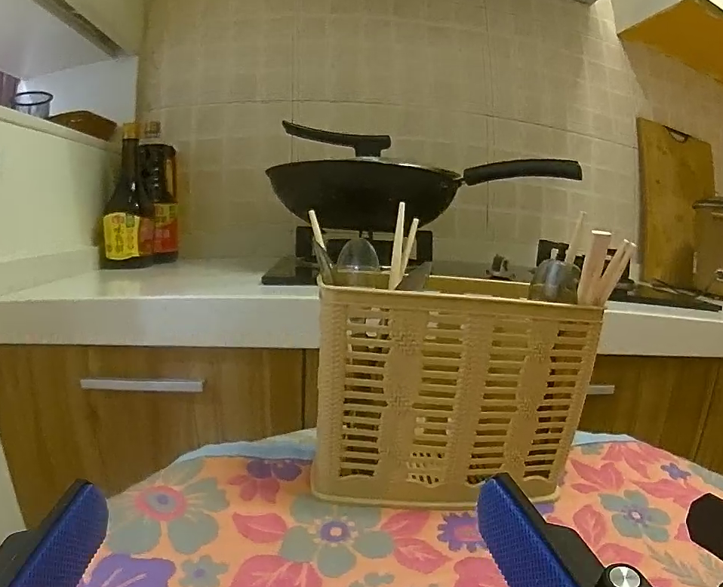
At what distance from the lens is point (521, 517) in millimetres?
89

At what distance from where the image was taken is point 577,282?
0.273 m

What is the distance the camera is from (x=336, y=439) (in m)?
0.282

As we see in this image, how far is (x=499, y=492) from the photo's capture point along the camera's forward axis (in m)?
0.100

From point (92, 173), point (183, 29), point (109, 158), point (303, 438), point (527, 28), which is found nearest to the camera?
point (303, 438)

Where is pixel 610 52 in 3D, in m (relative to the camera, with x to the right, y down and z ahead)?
(0.711, -0.684, 1.033)

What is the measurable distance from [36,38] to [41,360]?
72.6 cm

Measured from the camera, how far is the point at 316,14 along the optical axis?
0.954m

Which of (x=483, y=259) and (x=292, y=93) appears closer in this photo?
(x=292, y=93)

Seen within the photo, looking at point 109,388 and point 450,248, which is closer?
point 109,388

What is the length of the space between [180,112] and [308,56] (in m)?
0.316

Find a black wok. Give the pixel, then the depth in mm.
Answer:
[364,189], 639 mm

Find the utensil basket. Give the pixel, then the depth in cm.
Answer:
(453, 394), 27.4 cm

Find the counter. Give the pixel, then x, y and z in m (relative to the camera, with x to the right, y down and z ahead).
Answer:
(142, 299), at (-0.216, 0.002, 0.424)

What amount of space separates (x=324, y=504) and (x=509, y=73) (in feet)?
3.540

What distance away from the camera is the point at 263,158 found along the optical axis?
99.0 cm

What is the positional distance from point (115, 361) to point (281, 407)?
186mm

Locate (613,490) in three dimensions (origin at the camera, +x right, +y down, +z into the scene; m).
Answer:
(0.207, 0.146, 0.307)

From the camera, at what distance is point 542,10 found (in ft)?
3.282

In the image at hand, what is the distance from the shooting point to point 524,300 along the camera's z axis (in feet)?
0.867
